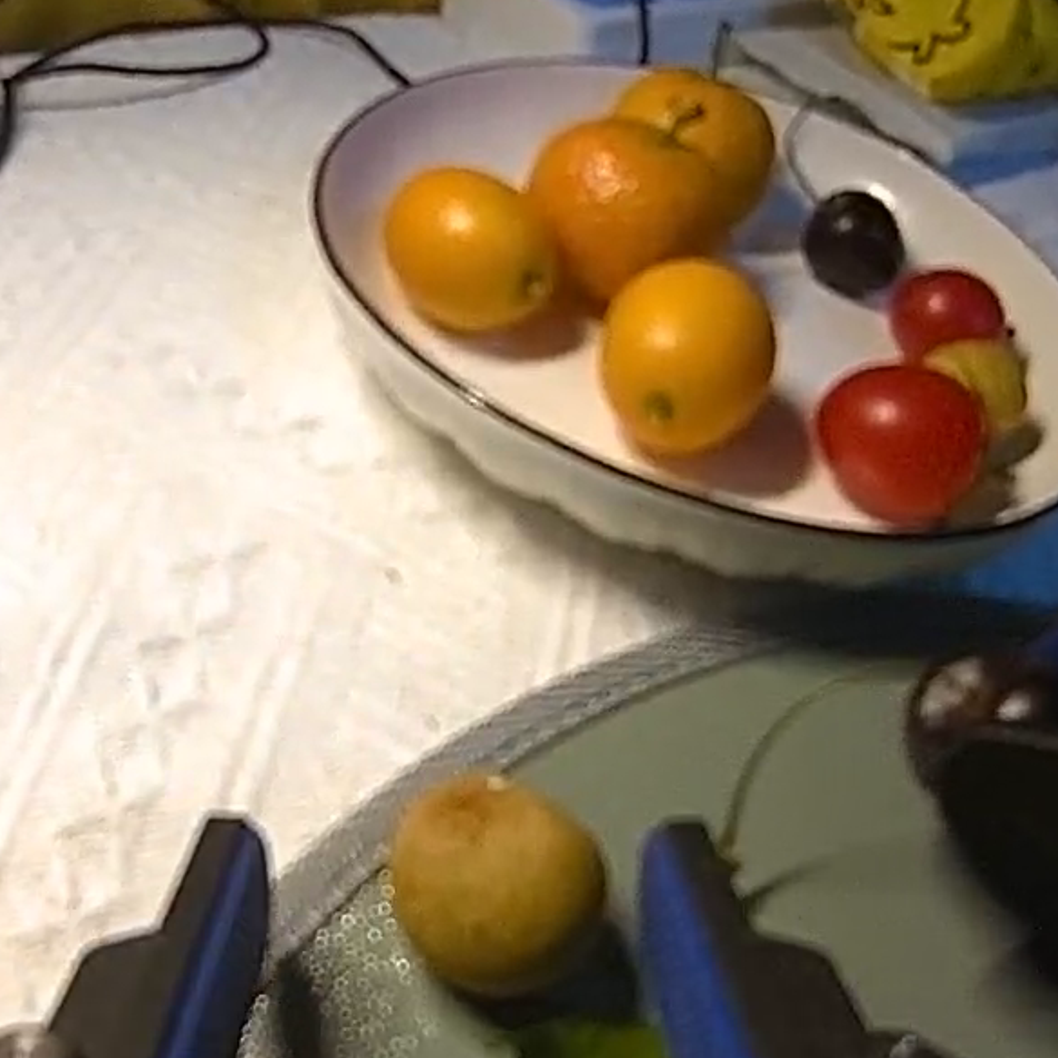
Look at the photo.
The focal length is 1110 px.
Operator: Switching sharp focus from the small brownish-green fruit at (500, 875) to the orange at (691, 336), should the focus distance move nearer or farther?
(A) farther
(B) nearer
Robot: (A)
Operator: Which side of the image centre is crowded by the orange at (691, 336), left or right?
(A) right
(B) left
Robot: (A)
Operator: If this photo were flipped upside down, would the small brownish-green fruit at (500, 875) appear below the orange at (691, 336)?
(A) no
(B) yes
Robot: (A)
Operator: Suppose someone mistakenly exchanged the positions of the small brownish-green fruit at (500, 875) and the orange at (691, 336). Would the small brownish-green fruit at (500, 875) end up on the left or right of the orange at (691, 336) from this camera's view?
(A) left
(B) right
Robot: (B)
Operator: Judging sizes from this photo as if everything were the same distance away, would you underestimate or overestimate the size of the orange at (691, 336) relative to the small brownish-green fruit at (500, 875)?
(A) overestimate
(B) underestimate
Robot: (B)
